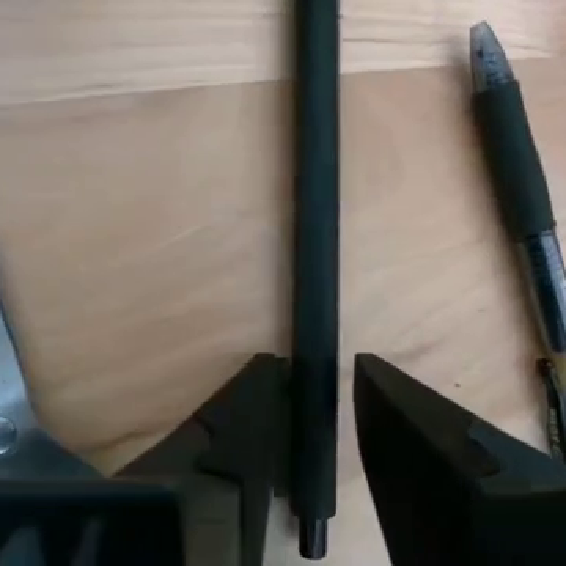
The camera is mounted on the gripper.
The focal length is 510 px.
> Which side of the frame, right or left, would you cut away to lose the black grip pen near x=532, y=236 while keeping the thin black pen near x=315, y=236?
Right.
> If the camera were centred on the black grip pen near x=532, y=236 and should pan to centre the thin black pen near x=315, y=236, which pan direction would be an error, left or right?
Right.
